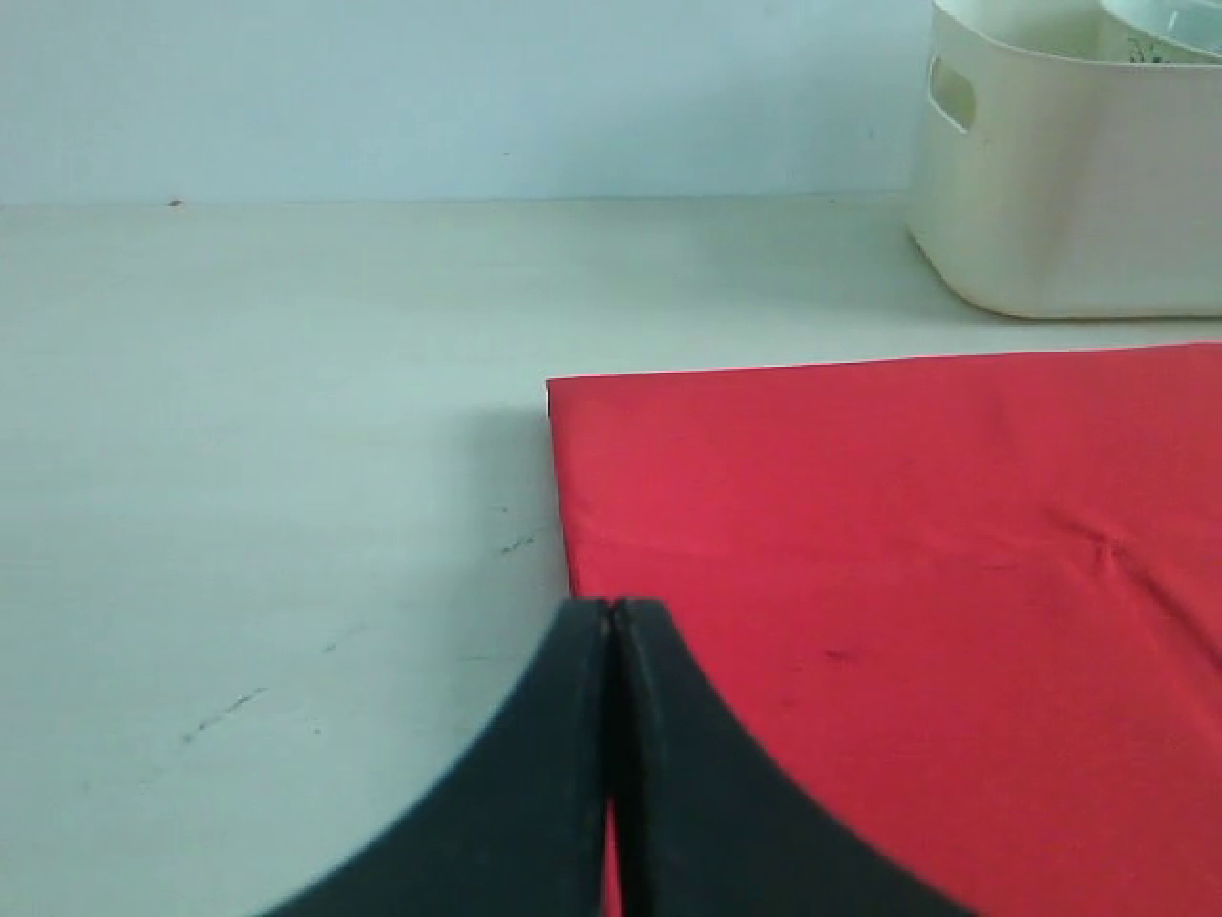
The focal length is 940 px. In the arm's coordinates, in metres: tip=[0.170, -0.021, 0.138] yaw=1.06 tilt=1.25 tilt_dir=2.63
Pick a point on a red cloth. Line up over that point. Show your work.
Red cloth: at (940, 572)
Going straight down, the gripper lands: below the picture
Offset right in the picture ≈ 0.121 m
Offset up in the picture ≈ 0.159 m
Picture right, in the arm's axes = (cos(yaw), sin(yaw)) = (cos(1.06), sin(1.06)) = (0.489, 0.872)
Picture up, in the arm's axes = (-sin(yaw), cos(yaw)) = (-0.872, 0.489)
Move = offset right × picture right + offset up × picture up = 0.121 × (0.489, 0.872) + 0.159 × (-0.872, 0.489) = (-0.079, 0.183) m
Goal = tip + move = (0.170, -0.021) + (-0.079, 0.183) = (0.091, 0.162) m
Length of the move = √((-0.079)² + 0.183²) = 0.199 m
Already lined up (within 0.02 m)? 0.199 ≥ 0.02, so no
